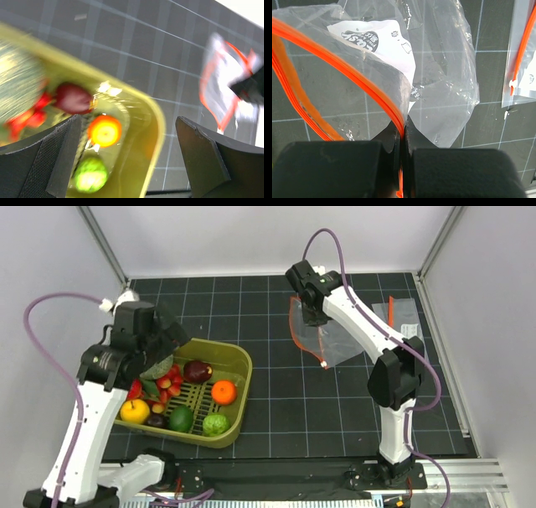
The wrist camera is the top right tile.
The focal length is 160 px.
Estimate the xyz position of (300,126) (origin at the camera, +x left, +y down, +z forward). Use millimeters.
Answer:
(186, 50, 286)

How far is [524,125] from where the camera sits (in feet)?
1.293

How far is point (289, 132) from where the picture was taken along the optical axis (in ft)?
0.935

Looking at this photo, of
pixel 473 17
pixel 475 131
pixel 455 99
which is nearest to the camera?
pixel 473 17

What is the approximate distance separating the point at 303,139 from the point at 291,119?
43 millimetres

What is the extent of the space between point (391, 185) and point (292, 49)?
0.267m

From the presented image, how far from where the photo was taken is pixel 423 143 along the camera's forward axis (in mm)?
84

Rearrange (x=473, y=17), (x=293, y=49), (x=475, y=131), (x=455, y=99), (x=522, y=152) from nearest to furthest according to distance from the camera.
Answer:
(x=293, y=49)
(x=473, y=17)
(x=455, y=99)
(x=475, y=131)
(x=522, y=152)

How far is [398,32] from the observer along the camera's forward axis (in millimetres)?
266

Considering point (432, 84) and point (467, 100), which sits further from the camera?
point (467, 100)

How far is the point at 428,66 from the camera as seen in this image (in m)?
0.294

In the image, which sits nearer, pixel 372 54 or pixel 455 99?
pixel 372 54

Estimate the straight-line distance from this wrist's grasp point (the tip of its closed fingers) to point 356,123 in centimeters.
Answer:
18.1

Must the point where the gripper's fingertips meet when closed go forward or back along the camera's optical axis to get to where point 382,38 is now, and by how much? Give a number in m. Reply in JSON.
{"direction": "forward", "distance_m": 0.115}

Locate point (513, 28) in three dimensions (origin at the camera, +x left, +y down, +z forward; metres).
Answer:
(-0.207, -0.134, 0.304)

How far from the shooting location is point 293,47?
24.3cm

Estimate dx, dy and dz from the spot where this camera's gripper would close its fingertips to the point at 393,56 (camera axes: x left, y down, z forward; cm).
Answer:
(1.7, -9.1, 12.8)

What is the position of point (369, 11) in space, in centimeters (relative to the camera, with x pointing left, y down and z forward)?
(5.3, -13.4, 24.7)

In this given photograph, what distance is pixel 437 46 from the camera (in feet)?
0.935

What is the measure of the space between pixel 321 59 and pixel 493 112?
1.182 feet

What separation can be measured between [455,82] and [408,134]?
24.6cm

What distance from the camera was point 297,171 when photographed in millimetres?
30

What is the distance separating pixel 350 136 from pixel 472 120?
261 mm

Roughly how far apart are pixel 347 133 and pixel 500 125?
1.127 ft

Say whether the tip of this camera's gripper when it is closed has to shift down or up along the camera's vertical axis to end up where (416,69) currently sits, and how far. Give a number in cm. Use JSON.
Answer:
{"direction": "up", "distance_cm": 7.0}

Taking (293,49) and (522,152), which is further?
(522,152)

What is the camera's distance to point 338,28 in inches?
9.84
